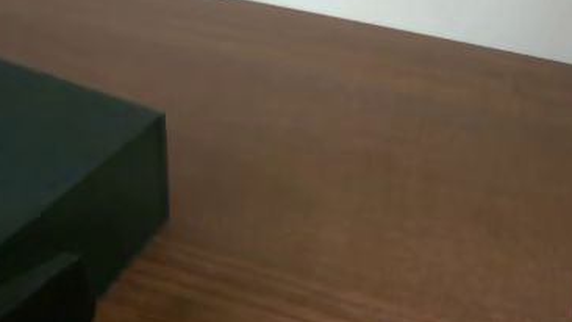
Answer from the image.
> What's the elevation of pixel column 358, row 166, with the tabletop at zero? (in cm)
Around 0.0 cm
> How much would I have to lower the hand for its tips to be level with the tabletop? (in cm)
Around 17.4 cm
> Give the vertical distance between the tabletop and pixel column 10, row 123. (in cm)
Around 8.4 cm
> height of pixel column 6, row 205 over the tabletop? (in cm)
Around 8.4 cm
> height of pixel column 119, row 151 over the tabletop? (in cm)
Around 8.2 cm
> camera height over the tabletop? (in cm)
Around 25.3 cm
